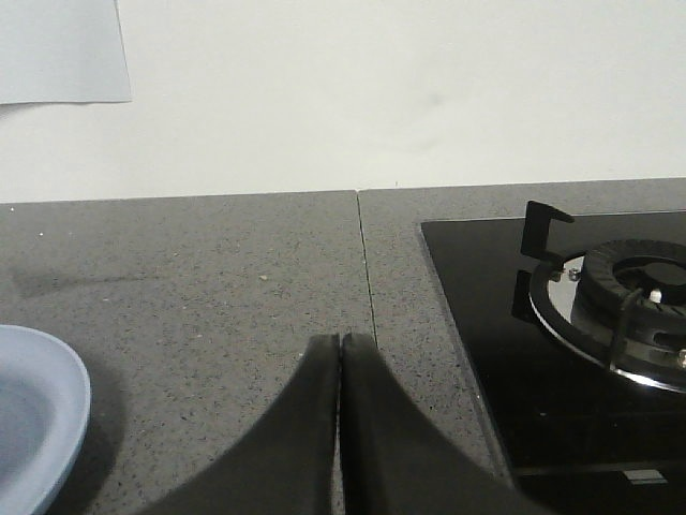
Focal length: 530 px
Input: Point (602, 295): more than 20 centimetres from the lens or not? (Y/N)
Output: Y
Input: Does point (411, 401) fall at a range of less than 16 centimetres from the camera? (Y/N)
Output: Y
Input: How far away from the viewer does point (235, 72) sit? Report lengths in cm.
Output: 58.2 centimetres
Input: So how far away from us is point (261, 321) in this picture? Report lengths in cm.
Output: 40.6 centimetres
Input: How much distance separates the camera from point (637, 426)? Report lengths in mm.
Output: 300 millimetres
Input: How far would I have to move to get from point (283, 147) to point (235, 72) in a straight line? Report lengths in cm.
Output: 9.8 centimetres
